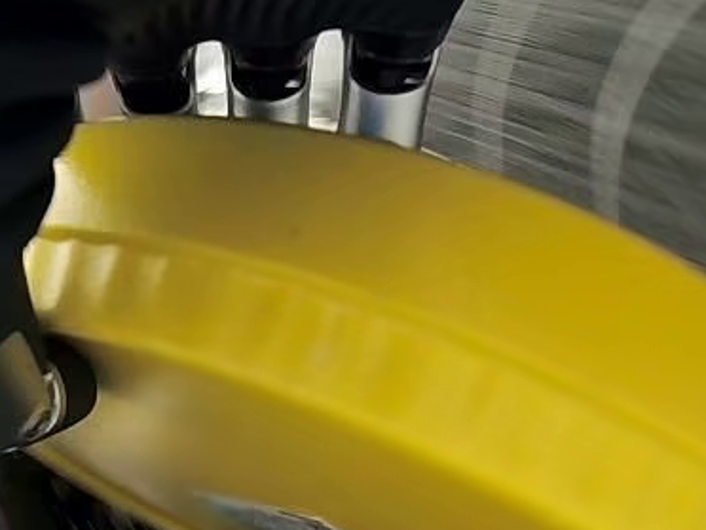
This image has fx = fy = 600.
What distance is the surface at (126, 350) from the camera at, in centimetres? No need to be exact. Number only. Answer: 9
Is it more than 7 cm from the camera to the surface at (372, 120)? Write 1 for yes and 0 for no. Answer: 1
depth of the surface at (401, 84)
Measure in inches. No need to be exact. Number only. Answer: 5
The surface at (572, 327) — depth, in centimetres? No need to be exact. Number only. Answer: 9
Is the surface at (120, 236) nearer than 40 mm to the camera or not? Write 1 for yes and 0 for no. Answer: 0
